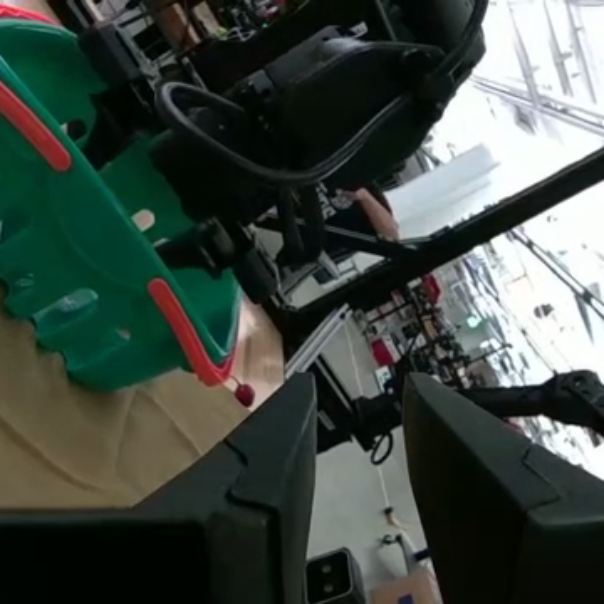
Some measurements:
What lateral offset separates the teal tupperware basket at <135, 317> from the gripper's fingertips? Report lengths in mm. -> 110 millimeters left.
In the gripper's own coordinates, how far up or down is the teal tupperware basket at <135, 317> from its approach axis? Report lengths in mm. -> It's 50 millimeters down in the gripper's frame.
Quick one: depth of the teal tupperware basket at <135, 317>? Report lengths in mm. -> It's roughly 293 millimeters from the lens.
